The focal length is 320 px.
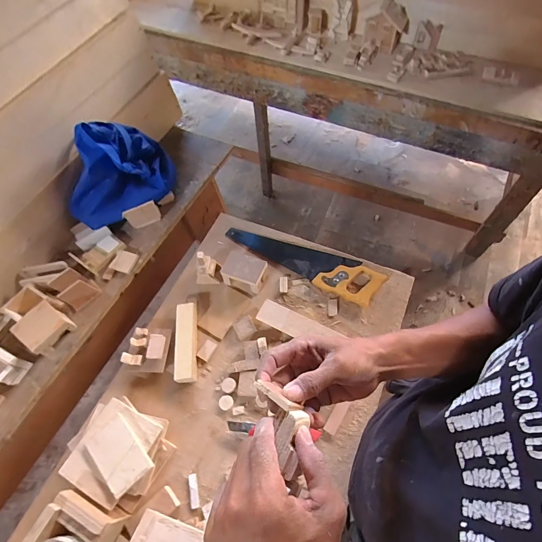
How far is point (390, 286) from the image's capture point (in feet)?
2.341

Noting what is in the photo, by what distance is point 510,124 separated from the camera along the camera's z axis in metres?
1.001

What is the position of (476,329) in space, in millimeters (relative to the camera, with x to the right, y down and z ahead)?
(255, 72, 364)

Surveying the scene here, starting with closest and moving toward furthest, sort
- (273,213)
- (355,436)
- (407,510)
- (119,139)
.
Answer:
(407,510)
(355,436)
(119,139)
(273,213)

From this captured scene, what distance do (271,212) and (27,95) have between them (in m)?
1.215

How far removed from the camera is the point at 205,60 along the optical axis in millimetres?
1310

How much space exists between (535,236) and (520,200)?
0.561m

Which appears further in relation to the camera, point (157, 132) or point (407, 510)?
point (157, 132)

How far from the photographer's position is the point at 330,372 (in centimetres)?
29.7

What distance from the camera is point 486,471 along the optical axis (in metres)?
0.221

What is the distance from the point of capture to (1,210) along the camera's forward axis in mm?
695

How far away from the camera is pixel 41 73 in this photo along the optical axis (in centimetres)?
69.8

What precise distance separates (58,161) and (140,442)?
61.9 centimetres

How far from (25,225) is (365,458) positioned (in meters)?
0.805

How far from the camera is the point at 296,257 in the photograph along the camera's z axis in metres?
0.774

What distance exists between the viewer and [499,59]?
1.094 meters

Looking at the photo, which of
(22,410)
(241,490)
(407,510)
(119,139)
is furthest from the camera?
(119,139)

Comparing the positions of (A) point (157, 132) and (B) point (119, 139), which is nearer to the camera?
(B) point (119, 139)

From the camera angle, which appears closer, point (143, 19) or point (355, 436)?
point (355, 436)

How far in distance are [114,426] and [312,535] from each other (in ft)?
1.608

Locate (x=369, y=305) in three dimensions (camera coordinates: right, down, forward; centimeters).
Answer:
(22.5, 8.0, 68.9)

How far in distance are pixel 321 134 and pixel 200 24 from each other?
3.296ft

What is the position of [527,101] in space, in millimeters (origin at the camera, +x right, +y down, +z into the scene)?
(860, -562, 1003)
